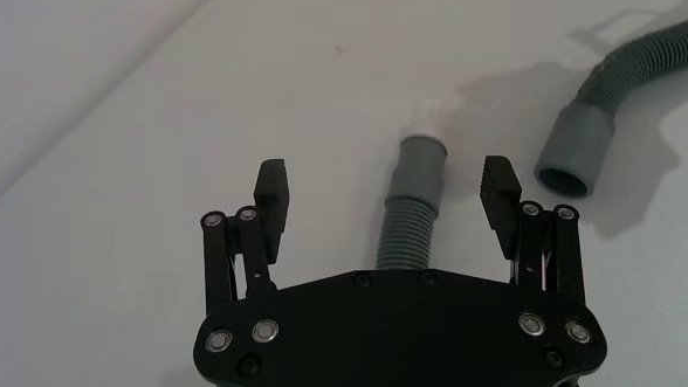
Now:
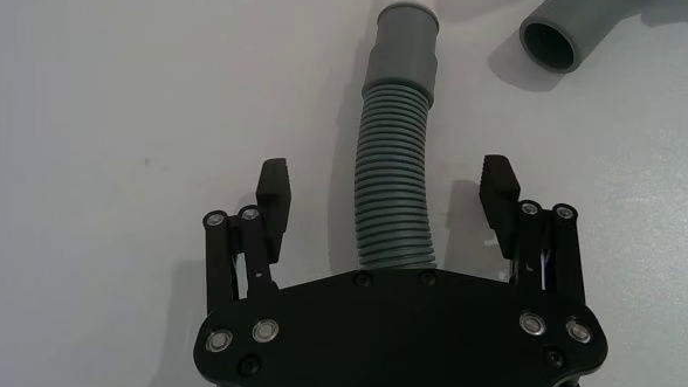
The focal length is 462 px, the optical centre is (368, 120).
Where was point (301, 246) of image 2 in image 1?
hidden
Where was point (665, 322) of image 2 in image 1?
out of view
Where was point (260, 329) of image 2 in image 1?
on the gripper
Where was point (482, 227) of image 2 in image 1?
hidden
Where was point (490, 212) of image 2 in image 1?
on the gripper
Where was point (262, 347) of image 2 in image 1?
on the gripper
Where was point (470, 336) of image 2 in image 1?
on the gripper
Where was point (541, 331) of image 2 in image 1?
on the gripper
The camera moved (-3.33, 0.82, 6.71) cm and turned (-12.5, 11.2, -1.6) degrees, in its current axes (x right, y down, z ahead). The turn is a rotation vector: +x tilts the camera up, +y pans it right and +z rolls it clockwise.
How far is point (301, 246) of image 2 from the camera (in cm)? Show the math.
In image 1: hidden, so can't triangulate
Depth by eye ≈ 12.8 cm
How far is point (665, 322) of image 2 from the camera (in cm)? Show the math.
In image 1: out of view, so can't triangulate
Depth by eye ≈ 12.4 cm
